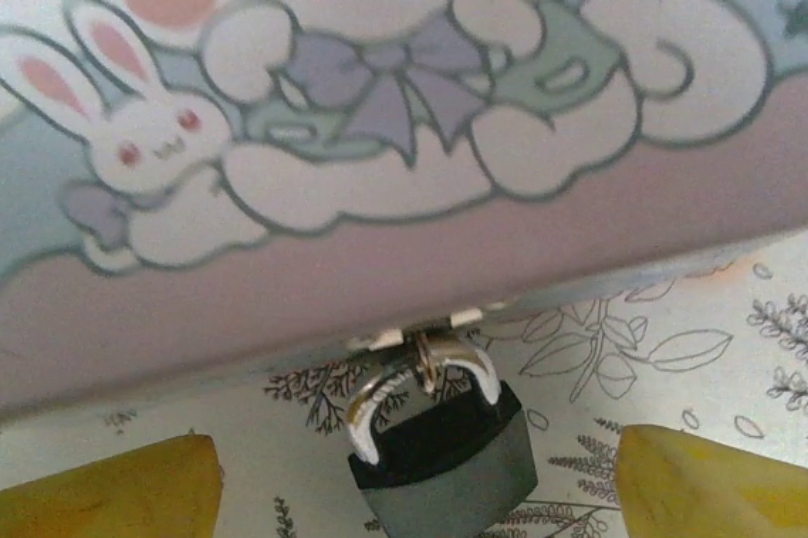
Question: How far must the fingertips go to be at the small black padlock located at (445, 471) in centimeters?
Answer: about 1 cm

Question: how far left right up down to get on the pale blue cartoon tin located at (374, 128)
Measure in centimeters.
Answer: 1 cm left, 6 cm up

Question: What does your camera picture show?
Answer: It shows a dark padlock hanging from the catch of a pastel box with cartoon rabbits on it, with my yellow gripper fingers on either side.

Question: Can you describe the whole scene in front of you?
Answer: A pastel box decorated with cartoon white rabbits and purple bows fills the upper part of my view, and a dark padlock with a shiny shackle hangs from the metal catch on its front. Beneath it is a pale surface printed with dark line drawings of leaves and sprigs. My two yellow gripper fingers show at the lower left and lower right.

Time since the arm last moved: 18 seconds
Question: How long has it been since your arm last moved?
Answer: It has been 18 seconds since my arm last moved.

